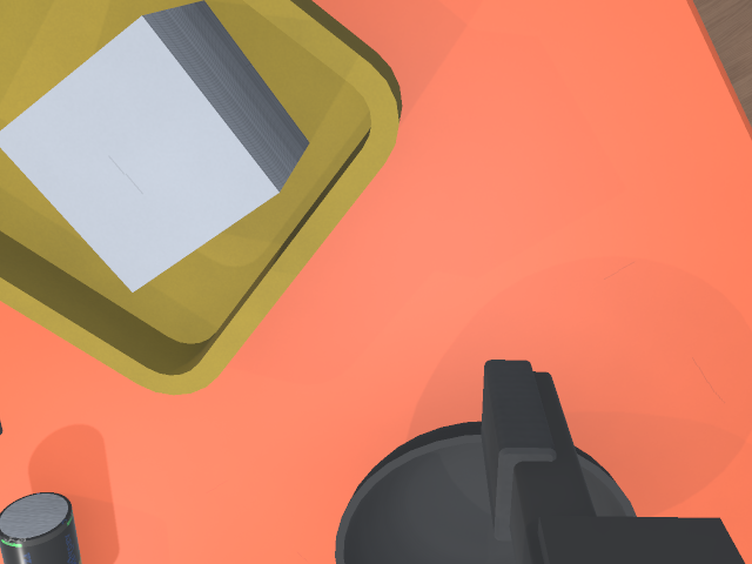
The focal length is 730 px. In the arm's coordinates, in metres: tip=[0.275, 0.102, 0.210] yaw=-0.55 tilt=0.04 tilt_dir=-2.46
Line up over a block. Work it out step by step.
Block: pixel (156, 142)
Where the gripper would land: (338, 161)
Offset right in the image ≈ -0.037 m
Offset up in the image ≈ 0.018 m
Image right, in the arm's axes = (cos(yaw), sin(yaw)) = (cos(-0.55), sin(-0.55)) = (0.853, -0.523)
Image up, in the arm's axes = (-sin(yaw), cos(yaw)) = (0.523, 0.853)
Move = offset right · image right + offset up · image up = -0.037 · (0.853, -0.523) + 0.018 · (0.523, 0.853) = (-0.022, 0.035) m
New position = tip + move = (0.275, 0.102) + (-0.022, 0.035) = (0.253, 0.137) m
Length of the move = √((-0.022)² + 0.035²) = 0.041 m
Lined up to begin with (within 0.02 m)? 0.041 ≥ 0.02, so no
